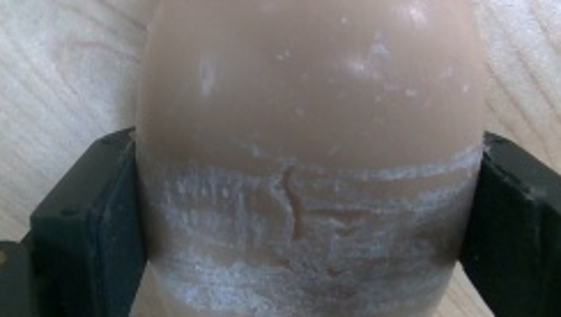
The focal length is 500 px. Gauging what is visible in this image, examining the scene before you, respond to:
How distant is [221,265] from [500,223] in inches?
1.71

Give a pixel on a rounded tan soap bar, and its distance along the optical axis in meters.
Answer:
[311, 136], 0.067 meters

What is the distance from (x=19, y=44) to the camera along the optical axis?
90 mm

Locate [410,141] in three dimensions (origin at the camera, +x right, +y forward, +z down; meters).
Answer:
(0.018, 0.069, -0.002)

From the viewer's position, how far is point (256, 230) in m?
0.073

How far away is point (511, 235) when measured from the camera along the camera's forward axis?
0.076 meters

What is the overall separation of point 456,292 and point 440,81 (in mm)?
72

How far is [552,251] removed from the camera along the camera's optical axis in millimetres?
68

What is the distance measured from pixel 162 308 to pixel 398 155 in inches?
3.13

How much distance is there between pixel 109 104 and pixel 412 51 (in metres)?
0.059

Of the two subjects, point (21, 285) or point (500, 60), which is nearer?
point (21, 285)

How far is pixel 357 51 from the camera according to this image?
0.208 feet

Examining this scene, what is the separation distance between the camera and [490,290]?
8.4 centimetres

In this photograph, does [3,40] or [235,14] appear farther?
[3,40]

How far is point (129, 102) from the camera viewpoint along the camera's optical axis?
0.096m

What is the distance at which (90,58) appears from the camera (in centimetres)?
9.1

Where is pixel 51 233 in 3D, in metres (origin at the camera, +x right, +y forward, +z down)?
(-0.030, 0.065, 0.010)
